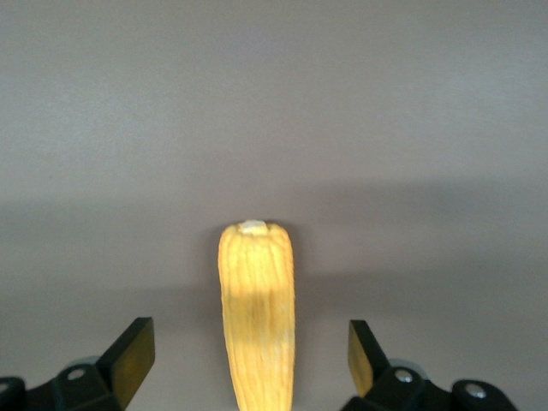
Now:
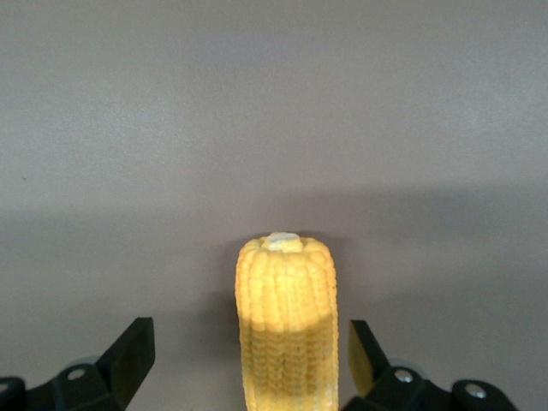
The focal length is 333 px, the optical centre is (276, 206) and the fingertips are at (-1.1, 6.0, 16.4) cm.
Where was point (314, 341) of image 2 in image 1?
[276, 303]
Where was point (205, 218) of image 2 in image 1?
[195, 208]
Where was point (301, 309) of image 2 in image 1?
[265, 275]
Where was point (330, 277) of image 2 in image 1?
[287, 254]
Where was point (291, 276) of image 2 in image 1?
[258, 252]
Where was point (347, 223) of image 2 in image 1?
[304, 212]
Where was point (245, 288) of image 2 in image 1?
[225, 261]
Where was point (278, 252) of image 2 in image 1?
[249, 235]
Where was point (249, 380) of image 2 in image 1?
[230, 338]
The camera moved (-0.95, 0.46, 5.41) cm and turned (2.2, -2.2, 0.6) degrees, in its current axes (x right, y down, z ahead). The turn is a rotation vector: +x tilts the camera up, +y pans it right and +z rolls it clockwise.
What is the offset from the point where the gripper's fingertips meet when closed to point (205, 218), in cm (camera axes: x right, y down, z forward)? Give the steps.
In image 1: (195, 208)
Lens distortion: small
Without the rotation = (195, 208) rotated by (-2.2, 2.2, -0.6) degrees = (208, 222)
Disparity in y = 222 - 218 = 4 px, too small to triangulate
Depth by eye ≈ 19.2 cm
Right of the camera = (x - centre x) * depth / focal length = (205 - 276) * 19.2 / 333 = -4.1 cm
Down from the camera = (y - centre y) * depth / focal length = (218 - 206) * 19.2 / 333 = 0.7 cm
From the fingertips = (right, down, depth) - fingertips = (-4.1, 0.7, 19.2) - (-1.1, 6.0, 16.4) = (-3.0, -5.3, 2.8) cm
Would the fingertips close on that exact spot? no
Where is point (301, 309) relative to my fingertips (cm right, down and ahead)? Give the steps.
In image 1: (265, 275)
Lens distortion: small
Without the rotation = (265, 275) rotated by (-2.2, 2.2, -0.6) degrees = (279, 288)
Disparity in x = 279 - 301 = -22 px
Pixels from centre = 279 - 276 = 3 px
Depth = (focal length * move right - pixels from centre * move ahead) / disparity = (333 * (-0.95) - 3 * 5.41) / (-22) = (-316.35 - 16.23) / (-22) = -332.58 / (-22) = 15.1 cm
Right of the camera = (x - centre x) * depth / focal length = (301 - 276) * 15.1 / 333 = 1.1 cm
Down from the camera = (y - centre y) * depth / focal length = (309 - 206) * 15.1 / 333 = 4.7 cm
From the fingertips = (right, down, depth) - fingertips = (1.1, 4.7, 15.1) - (-1.1, 6.0, 16.4) = (2.2, -1.3, -1.3) cm
Would the fingertips close on that exact spot? maybe
